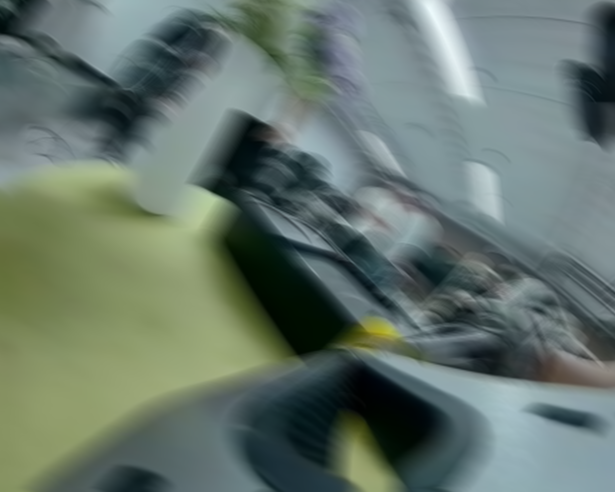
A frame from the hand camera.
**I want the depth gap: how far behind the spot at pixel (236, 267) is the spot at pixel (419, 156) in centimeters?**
371.1 cm

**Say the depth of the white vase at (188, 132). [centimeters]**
22.1 cm

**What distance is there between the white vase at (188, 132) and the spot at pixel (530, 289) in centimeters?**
45.7 cm

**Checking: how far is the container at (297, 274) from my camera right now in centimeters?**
21.6 cm

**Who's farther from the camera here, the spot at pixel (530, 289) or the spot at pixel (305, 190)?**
the spot at pixel (305, 190)

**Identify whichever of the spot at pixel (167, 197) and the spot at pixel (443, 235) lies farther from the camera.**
the spot at pixel (443, 235)

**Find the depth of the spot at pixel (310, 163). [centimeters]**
274.2 cm

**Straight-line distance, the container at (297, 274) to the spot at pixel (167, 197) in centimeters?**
19.7 cm

